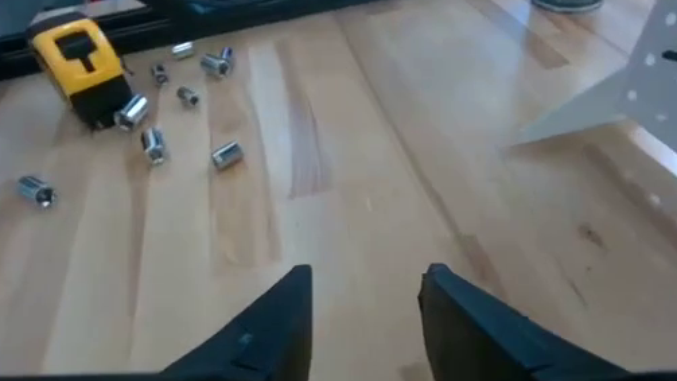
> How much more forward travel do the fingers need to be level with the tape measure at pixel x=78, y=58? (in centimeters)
The tape measure at pixel x=78, y=58 is 26.8 centimeters ahead.
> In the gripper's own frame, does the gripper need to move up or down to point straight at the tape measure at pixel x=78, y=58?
It's up in the gripper's frame.
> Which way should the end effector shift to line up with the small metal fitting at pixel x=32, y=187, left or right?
From what I can see, left.
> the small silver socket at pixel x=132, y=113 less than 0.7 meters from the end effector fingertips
Yes.
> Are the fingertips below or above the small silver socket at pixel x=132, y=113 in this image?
The fingertips appear below the small silver socket at pixel x=132, y=113 in the image.
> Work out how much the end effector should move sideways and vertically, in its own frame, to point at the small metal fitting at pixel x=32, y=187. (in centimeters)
It's 23.2 centimeters left and 3.7 centimeters down.
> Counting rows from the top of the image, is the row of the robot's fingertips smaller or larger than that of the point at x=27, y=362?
The row number is smaller for the robot's fingertips.
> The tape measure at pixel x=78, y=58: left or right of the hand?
The answer is left.
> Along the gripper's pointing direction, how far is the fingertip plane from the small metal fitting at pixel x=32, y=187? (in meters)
0.200 meters.
